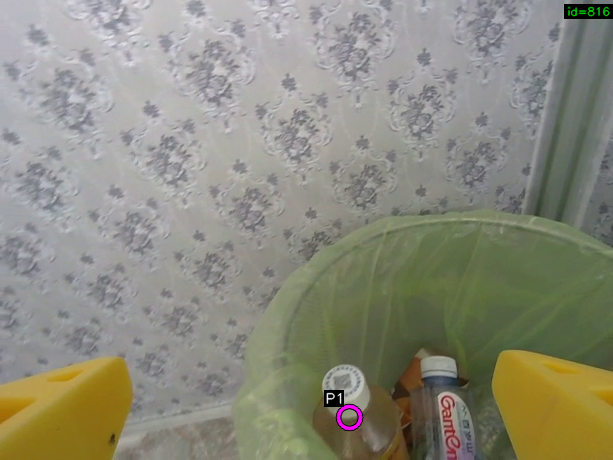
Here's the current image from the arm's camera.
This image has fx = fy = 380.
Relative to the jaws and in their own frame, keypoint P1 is 0.027 metres right, 0.143 metres down and 0.099 metres forward.
